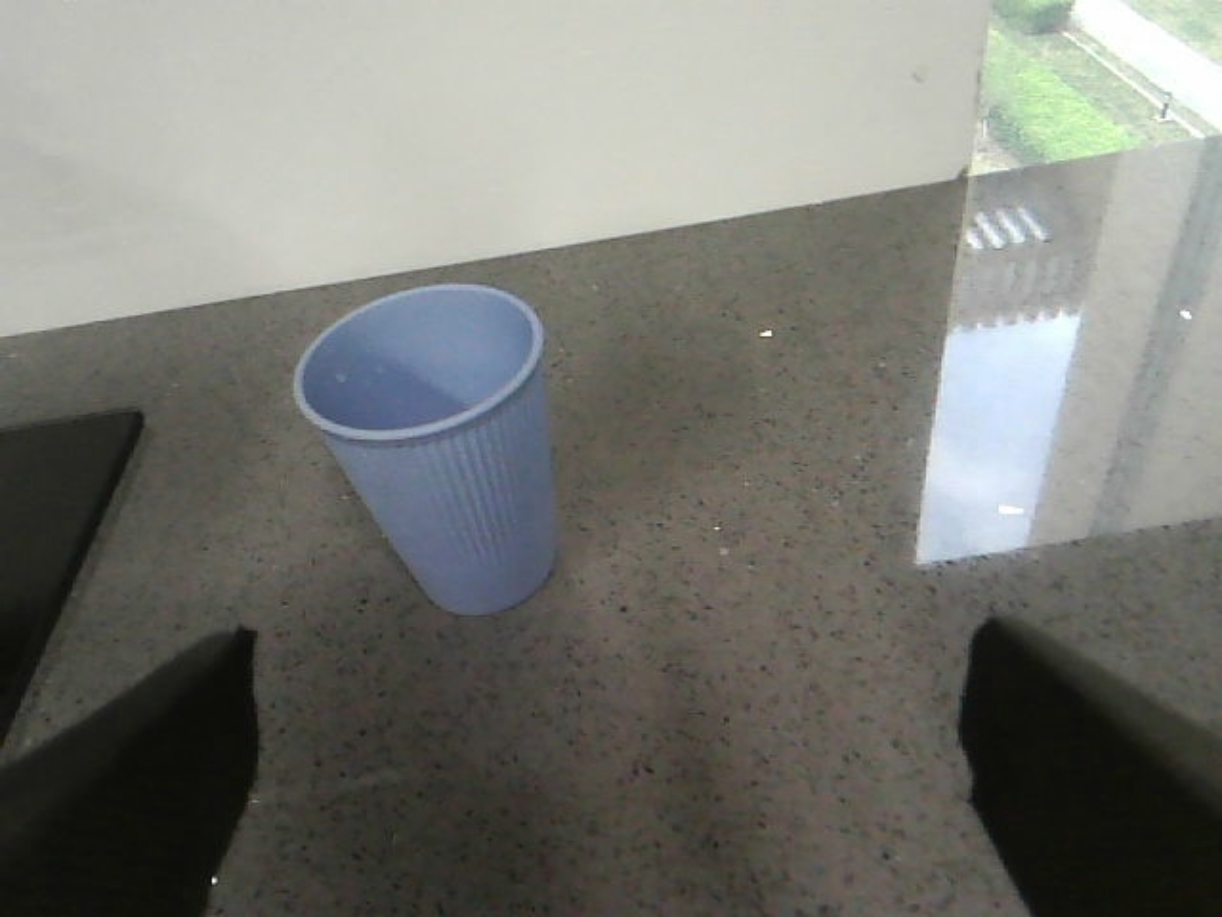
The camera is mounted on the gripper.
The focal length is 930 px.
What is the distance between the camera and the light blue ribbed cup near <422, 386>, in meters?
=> Approx. 0.347 meters
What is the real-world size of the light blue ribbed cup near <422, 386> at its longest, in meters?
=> Approx. 0.116 meters
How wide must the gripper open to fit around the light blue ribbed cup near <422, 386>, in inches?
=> Approx. 2.8 inches
